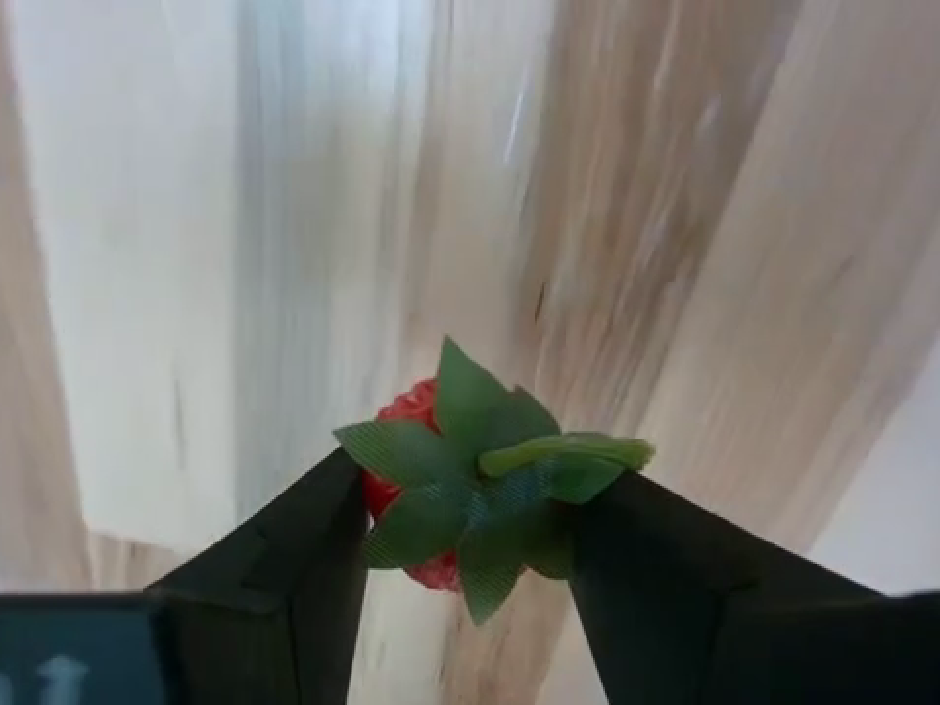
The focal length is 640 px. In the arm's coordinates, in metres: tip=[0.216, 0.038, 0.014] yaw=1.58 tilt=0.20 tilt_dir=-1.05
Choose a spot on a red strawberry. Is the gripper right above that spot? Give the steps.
Red strawberry: pixel (435, 574)
Where the gripper would land: (458, 470)
Gap right in the image ≈ -0.001 m
Gap up in the image ≈ -0.005 m
Image right, in the arm's axes = (cos(yaw), sin(yaw)) = (cos(1.58), sin(1.58)) = (-0.009, 1.000)
Image up, in the arm's axes = (-sin(yaw), cos(yaw)) = (-1.000, -0.009)
Move = gap right × image right + gap up × image up = -0.001 × (-0.009, 1.000) + (-0.005) × (-1.000, -0.009) = (0.005, -0.001) m
Goal = tip + move = (0.216, 0.038) + (0.005, -0.001) = (0.221, 0.037) m
Distance to move = √(0.005² + (-0.001)²) = 0.005 m
Lined up (within 0.02 m)? 0.005 < 0.02, so yes
